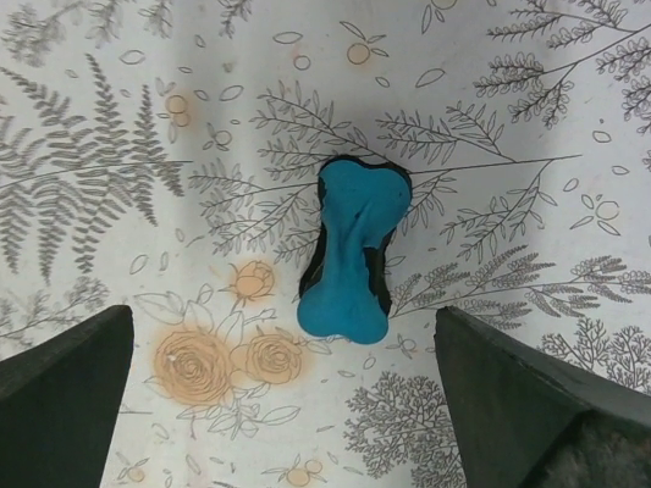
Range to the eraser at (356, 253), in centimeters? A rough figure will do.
About 21 cm.
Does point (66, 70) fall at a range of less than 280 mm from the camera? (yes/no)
Yes.
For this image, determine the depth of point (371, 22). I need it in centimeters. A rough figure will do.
About 21 cm.
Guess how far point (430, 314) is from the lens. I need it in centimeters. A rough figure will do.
About 24 cm.
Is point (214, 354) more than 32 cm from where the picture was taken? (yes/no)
No.
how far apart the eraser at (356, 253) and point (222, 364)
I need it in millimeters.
About 94 mm.
